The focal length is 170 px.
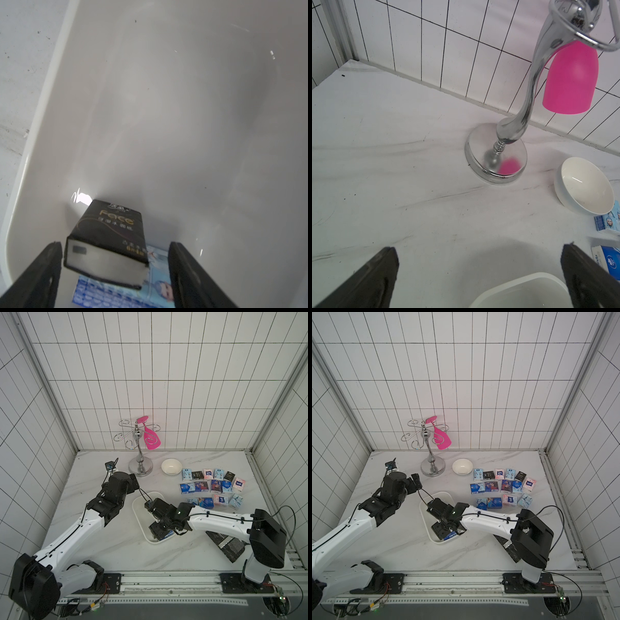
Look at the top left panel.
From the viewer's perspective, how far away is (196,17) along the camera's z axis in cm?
15.8

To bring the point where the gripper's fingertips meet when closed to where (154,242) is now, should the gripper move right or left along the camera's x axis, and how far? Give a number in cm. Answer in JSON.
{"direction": "right", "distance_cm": 2.0}

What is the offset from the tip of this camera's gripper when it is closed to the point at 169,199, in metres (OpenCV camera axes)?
(0.033, -0.012, 0.071)

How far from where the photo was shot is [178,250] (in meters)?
0.094

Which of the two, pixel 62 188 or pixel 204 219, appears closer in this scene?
pixel 62 188

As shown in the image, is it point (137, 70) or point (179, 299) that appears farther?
point (137, 70)

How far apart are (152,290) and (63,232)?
0.096 metres

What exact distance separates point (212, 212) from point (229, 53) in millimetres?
129

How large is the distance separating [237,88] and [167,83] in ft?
0.192

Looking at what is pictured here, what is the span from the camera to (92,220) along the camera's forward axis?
4.35 inches

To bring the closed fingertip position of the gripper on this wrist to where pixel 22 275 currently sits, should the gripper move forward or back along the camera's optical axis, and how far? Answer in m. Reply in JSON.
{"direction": "back", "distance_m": 0.034}

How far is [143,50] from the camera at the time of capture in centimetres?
15.3

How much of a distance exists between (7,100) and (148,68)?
0.135 meters

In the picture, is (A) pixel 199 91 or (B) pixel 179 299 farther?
(A) pixel 199 91

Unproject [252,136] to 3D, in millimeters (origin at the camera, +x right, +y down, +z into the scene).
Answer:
(81, -14, 170)

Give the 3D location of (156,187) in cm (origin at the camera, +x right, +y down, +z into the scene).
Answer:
(0.0, 2.8, 16.1)

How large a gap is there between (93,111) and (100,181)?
6.1 centimetres

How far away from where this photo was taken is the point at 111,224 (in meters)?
0.116

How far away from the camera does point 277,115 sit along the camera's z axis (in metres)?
0.171

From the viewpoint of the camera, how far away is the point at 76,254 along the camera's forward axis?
8.6cm

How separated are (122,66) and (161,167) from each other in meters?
0.091

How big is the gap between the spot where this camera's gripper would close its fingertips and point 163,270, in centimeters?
5.4

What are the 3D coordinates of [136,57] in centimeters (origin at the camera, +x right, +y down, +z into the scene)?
(-1.7, -7.9, 15.2)

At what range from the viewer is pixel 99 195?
155mm

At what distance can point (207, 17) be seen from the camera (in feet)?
0.521
